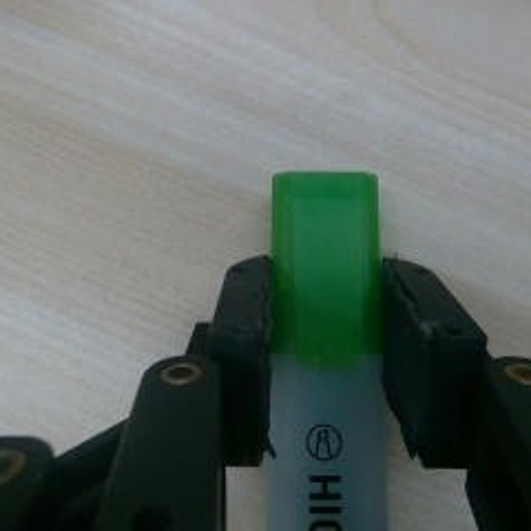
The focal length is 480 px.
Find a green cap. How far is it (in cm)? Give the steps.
Pixel: (326, 215)
Edge pixels: (327, 173), (327, 366)
Span in the image = 366 − 173 = 193 px
Physical span ≈ 3.6 cm
Depth = focal length × physical span / span in the image = 480 × 3.6 / 193 = 9.0 cm
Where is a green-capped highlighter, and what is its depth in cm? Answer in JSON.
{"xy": [326, 430], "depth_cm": 8.5}
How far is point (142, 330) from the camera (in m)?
0.12
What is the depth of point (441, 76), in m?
0.12
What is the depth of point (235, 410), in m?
0.07
